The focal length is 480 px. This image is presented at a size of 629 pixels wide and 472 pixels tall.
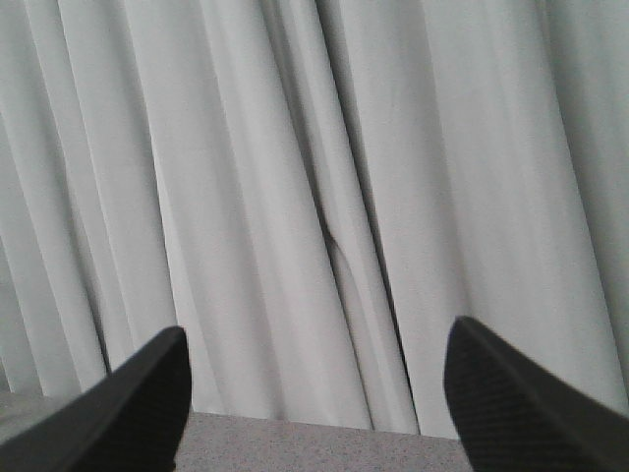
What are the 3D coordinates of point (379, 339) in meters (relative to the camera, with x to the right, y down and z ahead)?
(0.088, 0.163, 0.691)

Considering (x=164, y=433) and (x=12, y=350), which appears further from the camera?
(x=12, y=350)

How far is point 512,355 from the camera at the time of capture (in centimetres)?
9.3

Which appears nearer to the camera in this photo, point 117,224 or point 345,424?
point 345,424

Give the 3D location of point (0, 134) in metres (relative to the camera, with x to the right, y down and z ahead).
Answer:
(-0.662, -0.191, 1.010)

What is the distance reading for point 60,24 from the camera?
2.905 feet

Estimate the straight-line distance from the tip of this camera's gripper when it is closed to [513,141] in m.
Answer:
0.513

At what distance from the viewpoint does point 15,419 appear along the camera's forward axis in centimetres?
107.0

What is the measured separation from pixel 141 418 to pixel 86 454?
19 millimetres

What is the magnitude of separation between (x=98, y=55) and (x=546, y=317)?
0.801m

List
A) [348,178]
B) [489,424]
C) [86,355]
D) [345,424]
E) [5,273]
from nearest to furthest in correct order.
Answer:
1. [489,424]
2. [348,178]
3. [345,424]
4. [86,355]
5. [5,273]

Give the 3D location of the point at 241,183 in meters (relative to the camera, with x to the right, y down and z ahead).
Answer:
(-0.125, -0.069, 0.781)

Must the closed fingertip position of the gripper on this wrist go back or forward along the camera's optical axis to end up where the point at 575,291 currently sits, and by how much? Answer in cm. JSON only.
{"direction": "forward", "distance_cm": 43.6}

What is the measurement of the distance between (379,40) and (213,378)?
62.2 cm

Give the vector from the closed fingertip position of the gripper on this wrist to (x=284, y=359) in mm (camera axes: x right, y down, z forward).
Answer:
(-58, 194, 696)

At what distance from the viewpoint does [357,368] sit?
736 millimetres

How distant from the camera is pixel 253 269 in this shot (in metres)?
0.812

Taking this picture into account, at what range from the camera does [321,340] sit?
0.742 metres

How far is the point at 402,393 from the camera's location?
0.693 m

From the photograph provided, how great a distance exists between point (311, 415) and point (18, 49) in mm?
889

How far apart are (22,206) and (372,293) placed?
0.813 m

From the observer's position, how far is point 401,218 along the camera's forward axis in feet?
2.087

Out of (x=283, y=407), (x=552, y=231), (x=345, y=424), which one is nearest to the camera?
(x=552, y=231)

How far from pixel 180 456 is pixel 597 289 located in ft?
2.115

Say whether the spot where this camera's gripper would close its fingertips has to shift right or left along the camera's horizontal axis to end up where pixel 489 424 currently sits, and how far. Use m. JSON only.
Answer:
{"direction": "right", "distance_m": 0.033}

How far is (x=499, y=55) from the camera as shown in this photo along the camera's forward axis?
1.806 ft

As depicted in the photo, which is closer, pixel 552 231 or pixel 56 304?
pixel 552 231
